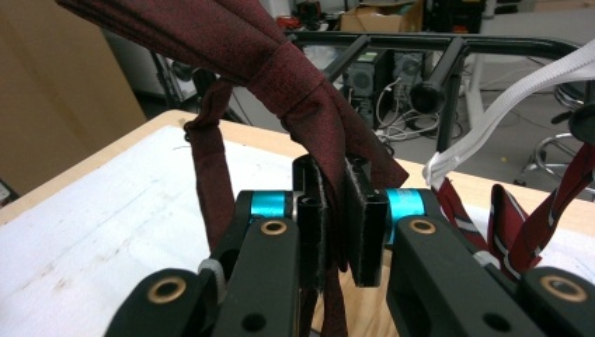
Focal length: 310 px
Determine the additional camera distance of pixel (122,143) over the rack bar at pixel (451,42). Answer in centimetres. Digits only. Answer: 40.8
What's the range from the camera to pixel (407,63), in centimetres? Digits only. Answer: 147.9
Say which is nearer to the lens: pixel (407,18) or pixel (550,211). Answer: pixel (550,211)
Where along the depth axis is pixel (496,45), counting from the camera, in centimetres? Digits only. Answer: 13.4
Does pixel (214,65) or pixel (14,250) sit farther from the camera? Answer: pixel (14,250)
